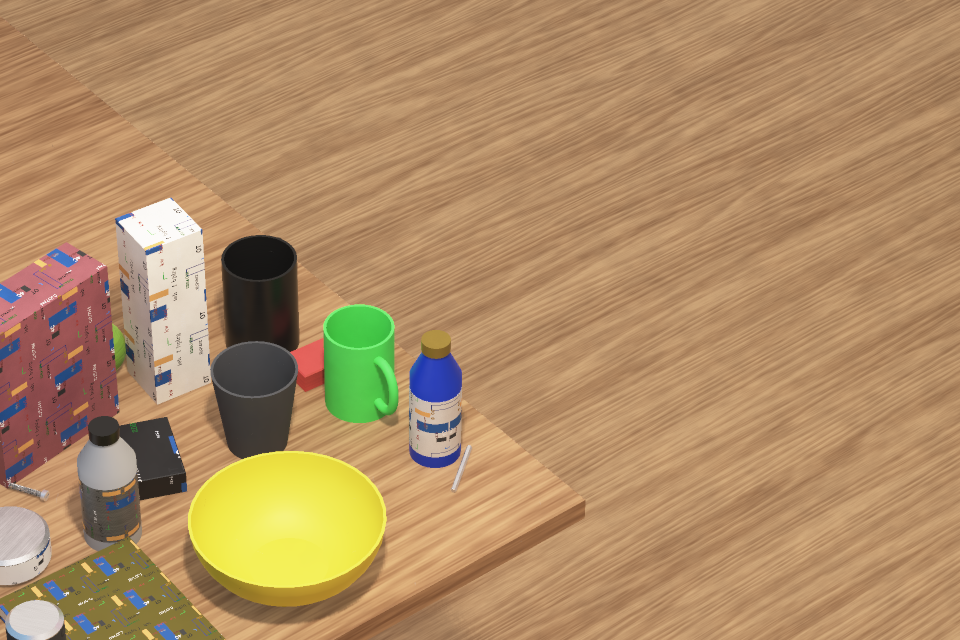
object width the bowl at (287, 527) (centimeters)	19
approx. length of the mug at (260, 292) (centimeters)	12
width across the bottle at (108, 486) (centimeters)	6
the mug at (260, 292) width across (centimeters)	8
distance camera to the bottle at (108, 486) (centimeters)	277
